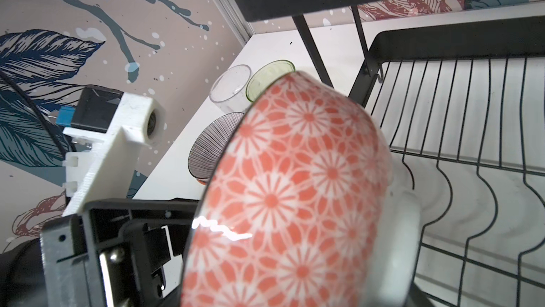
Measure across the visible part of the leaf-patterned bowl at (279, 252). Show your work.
Actual span ~ 4.8 cm
Edge pixels: (201, 203), (373, 245)
Span in pixels = sqrt((373 - 201)**2 + (245 - 203)**2) = 177 px
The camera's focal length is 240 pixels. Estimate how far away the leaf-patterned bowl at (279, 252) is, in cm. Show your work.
Depth = focal length * actual span / span in pixels = 240 * 4.8 / 177 = 6.5 cm
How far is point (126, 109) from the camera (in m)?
0.164
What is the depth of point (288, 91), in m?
0.079
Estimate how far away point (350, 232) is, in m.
0.064
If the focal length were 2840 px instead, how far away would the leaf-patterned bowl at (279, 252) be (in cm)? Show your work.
Depth = focal length * actual span / span in pixels = 2840 * 4.8 / 177 = 77.0 cm
